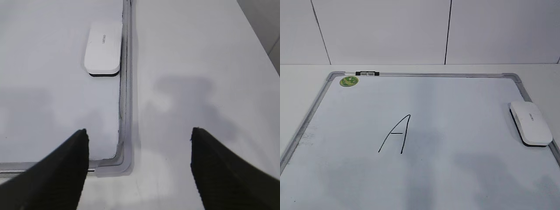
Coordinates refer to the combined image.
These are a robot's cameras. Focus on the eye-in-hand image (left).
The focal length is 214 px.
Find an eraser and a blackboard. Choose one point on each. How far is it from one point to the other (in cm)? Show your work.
Eraser: at (103, 47), depth ≈ 37.9 cm
Blackboard: at (44, 65), depth ≈ 39.1 cm
Offset in the image plane ≈ 11.3 cm
Depth offset = 39.1 − 37.9 = 1.2 cm
Total distance = √(offset in the image plane² + depth offset²) = √(11.3² + 1.2²) = 11.4 cm
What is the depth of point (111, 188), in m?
0.275
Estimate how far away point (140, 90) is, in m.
0.361
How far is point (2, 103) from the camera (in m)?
0.342
